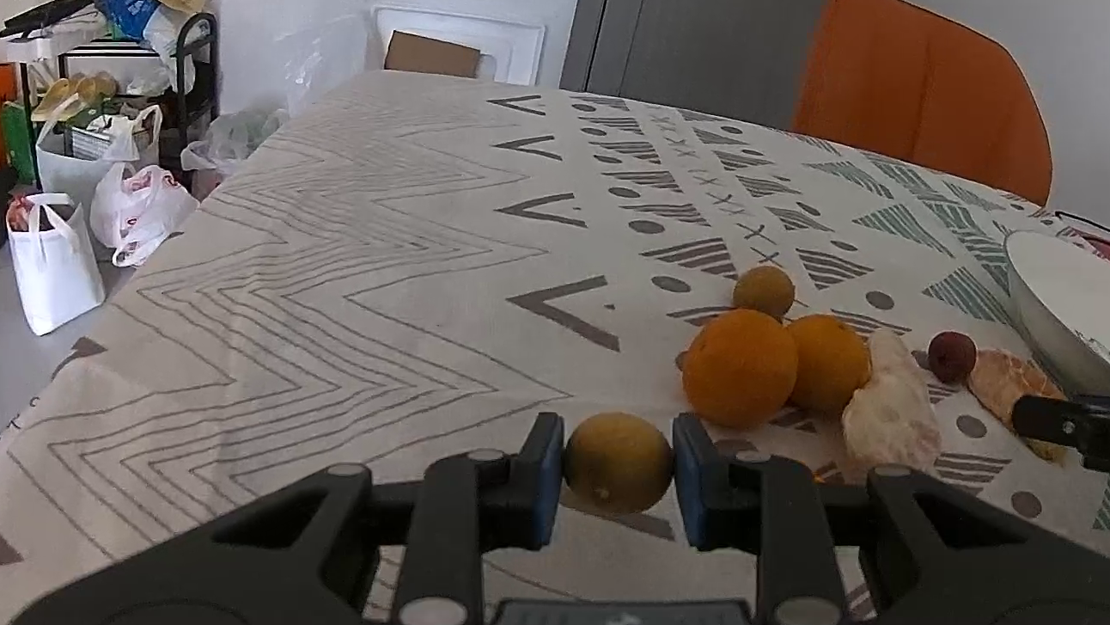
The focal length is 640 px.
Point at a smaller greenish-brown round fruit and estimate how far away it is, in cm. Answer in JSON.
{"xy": [764, 290], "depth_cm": 27.8}
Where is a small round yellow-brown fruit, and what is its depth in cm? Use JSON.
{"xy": [616, 461], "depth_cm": 12.9}
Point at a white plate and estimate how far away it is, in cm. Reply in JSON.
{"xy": [1107, 337], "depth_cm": 36.1}
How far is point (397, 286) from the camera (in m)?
0.241
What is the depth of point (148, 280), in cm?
20.5
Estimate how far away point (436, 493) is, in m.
0.086
